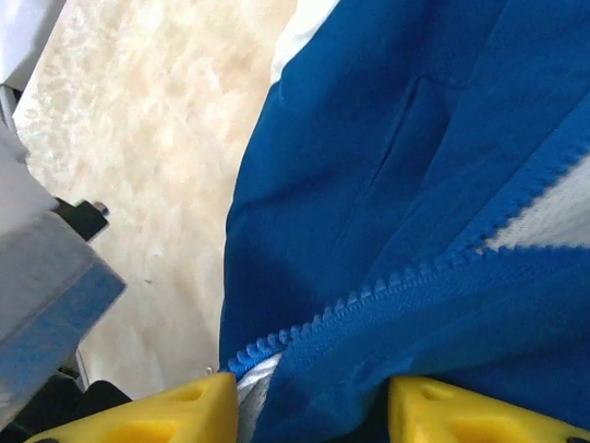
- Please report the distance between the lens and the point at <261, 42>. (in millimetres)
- 206 mm.
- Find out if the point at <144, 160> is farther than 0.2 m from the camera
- Yes.
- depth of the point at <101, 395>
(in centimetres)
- 13.4 cm.
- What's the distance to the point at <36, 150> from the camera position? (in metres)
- 0.376 m.
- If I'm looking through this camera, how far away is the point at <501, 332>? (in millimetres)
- 76 mm.
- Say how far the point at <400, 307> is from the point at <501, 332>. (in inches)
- 0.9 in.
